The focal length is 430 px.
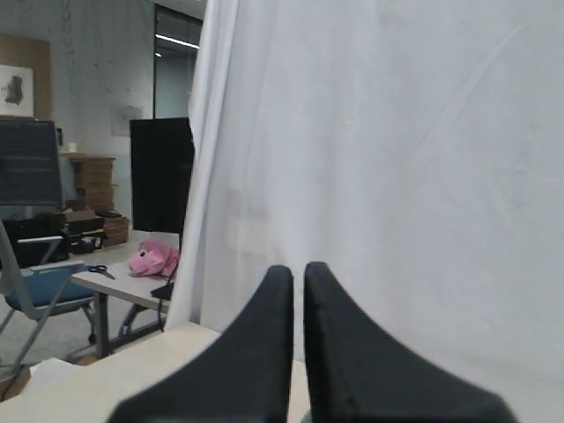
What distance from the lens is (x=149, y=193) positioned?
57.47 inches

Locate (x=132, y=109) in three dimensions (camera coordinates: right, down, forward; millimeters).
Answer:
(-1856, -1056, 5461)

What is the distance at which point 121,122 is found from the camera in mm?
5347

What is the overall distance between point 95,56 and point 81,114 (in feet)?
2.255

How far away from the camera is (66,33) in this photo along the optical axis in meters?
4.792

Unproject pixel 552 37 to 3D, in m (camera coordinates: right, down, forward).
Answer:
(0.411, -0.238, 0.665)

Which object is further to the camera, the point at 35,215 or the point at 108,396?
the point at 35,215

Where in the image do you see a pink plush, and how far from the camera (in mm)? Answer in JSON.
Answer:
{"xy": [154, 257], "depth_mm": 1422}

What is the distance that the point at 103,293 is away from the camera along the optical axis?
1.384 meters

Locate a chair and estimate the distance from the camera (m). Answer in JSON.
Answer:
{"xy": [35, 291], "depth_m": 2.016}

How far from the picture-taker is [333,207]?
0.876 metres

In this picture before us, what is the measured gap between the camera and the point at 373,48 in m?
0.815

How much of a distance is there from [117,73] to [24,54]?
1.016 metres

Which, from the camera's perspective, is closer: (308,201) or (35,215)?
(308,201)

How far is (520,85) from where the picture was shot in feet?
2.268

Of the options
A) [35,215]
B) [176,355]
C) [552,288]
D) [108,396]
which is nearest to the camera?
[552,288]

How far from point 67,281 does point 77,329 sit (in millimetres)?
905

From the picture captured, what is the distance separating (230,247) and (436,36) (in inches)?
23.98

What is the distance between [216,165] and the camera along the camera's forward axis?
1009mm
